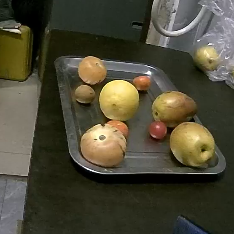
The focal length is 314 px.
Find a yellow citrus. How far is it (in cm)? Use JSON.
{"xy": [119, 100], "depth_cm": 40.3}
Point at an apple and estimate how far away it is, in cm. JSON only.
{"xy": [102, 145], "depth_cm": 33.3}
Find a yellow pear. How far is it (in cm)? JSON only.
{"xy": [193, 143], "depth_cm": 34.3}
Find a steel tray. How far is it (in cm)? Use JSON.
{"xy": [157, 169], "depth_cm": 34.6}
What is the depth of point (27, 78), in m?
2.04
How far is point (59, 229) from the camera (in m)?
0.28
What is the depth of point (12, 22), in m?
1.78
